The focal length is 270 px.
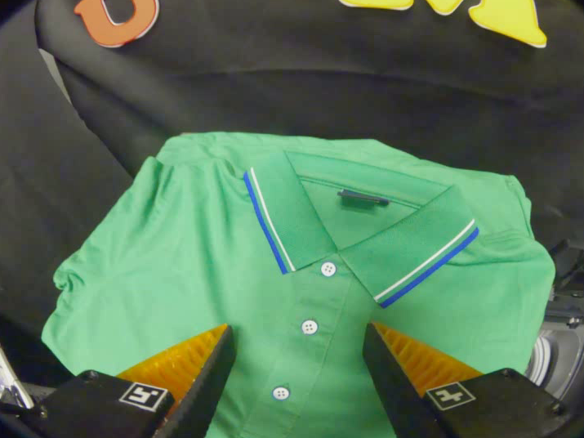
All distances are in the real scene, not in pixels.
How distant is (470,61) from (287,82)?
0.41 m

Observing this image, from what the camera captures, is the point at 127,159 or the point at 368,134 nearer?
the point at 368,134

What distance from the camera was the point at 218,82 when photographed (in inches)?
22.48

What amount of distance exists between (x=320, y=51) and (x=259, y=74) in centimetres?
16.0

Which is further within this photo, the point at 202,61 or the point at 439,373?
the point at 202,61

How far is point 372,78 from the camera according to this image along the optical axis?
0.47m

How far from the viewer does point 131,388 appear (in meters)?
0.06

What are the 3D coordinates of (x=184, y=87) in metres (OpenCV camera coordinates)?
(-0.289, -0.409, 0.594)

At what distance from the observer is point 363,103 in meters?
0.55

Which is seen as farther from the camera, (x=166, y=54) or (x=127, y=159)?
(x=127, y=159)

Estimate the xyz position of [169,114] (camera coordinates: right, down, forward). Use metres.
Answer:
(-0.368, -0.364, 0.690)

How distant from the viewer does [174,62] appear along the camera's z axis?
519mm

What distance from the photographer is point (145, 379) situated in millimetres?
74

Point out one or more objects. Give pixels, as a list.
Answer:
- washing machine (561,347)
- green polo shirt (230,274)

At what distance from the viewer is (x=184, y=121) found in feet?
2.31

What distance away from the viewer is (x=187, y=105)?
25.58 inches

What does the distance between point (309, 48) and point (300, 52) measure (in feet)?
0.08

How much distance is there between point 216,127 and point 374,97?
439mm
